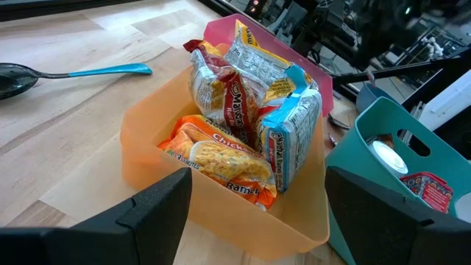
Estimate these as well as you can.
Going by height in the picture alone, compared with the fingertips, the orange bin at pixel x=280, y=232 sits lower.
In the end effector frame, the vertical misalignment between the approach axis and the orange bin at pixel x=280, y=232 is 7.9 cm down.
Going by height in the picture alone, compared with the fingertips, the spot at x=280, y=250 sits lower.
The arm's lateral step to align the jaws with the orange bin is 2.3 cm right.
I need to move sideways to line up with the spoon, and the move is 21.1 cm left.
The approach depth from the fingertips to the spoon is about 12.5 cm.
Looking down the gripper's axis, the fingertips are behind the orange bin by 5.1 cm.
